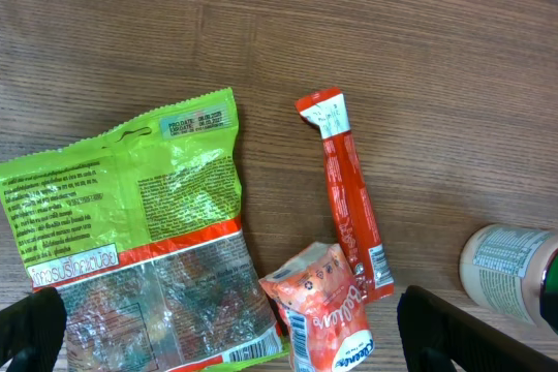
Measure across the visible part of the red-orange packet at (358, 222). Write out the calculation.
Physical span ≈ 15.2 cm
Edges: (316, 92), (382, 297)
Span in the image = √((382 - 316)² + (297 - 92)²) = 215 px
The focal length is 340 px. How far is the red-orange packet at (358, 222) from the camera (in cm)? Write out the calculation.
Depth = focal length × physical span / span in the image = 340 × 15.2 / 215 = 24.0 cm
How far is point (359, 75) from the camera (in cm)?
24.1
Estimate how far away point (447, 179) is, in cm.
25.4
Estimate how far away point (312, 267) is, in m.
0.193
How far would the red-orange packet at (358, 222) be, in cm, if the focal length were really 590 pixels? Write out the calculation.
Depth = focal length × physical span / span in the image = 590 × 15.2 / 215 = 41.7 cm
